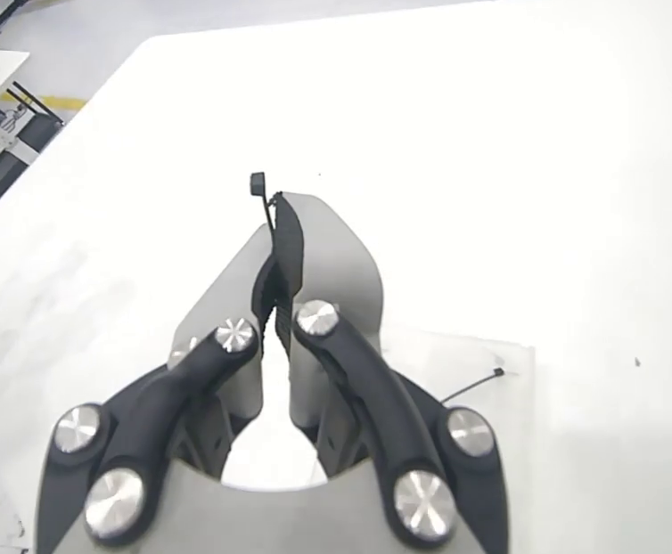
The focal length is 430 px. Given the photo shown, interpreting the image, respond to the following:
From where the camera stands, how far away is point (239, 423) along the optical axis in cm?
9.0

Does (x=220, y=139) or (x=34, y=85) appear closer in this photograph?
(x=220, y=139)

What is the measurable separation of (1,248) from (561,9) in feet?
2.311

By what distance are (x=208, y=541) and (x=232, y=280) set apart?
0.056m

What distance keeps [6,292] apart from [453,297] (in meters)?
0.517

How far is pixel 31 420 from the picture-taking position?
0.344 m

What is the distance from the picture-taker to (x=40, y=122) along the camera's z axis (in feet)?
6.526

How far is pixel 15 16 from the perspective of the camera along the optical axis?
3.532 metres

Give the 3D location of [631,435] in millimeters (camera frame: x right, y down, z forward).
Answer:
(135, 70, 216)

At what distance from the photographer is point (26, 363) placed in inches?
15.00

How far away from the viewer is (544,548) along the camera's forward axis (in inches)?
8.19

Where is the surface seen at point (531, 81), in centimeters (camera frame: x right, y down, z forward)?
(15.1, -15.5, 31.7)

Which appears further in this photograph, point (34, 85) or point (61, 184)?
point (34, 85)

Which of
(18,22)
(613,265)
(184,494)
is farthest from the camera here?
(18,22)

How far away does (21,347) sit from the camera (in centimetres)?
39.6

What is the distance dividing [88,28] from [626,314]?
11.827 ft

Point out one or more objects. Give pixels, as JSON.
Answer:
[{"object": "clear plate", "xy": [465, 350]}]

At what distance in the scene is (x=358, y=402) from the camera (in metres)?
0.077
